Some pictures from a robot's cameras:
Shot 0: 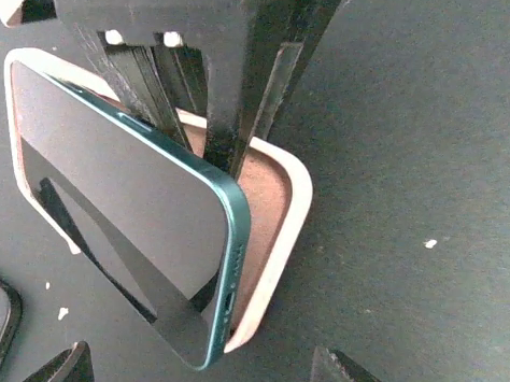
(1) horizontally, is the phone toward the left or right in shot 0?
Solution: Left.
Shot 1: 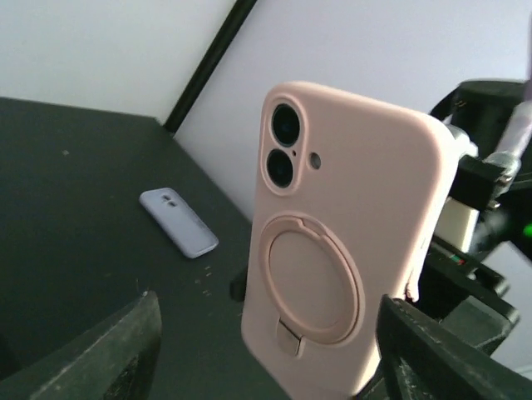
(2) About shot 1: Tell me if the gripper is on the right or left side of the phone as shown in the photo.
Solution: Left.
